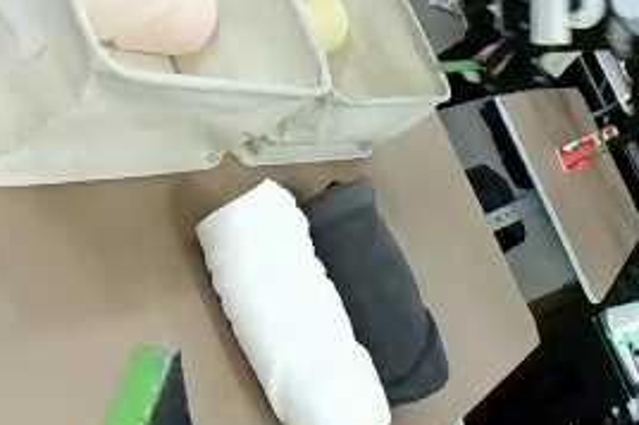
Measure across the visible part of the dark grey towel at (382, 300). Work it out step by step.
Real size ≈ 19.9 cm
Edge pixels: (331, 190), (425, 394)
Size in pixels = √((425 - 331)² + (394 - 190)²) = 225 px
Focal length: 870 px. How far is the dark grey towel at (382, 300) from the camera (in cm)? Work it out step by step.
Depth = focal length · real size / size in pixels = 870 · 19.9 / 225 = 76.9 cm
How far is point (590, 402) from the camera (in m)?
2.015
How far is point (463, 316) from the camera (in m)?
1.039
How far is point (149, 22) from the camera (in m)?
0.641
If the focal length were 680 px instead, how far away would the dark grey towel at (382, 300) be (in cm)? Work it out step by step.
Depth = focal length · real size / size in pixels = 680 · 19.9 / 225 = 60.1 cm
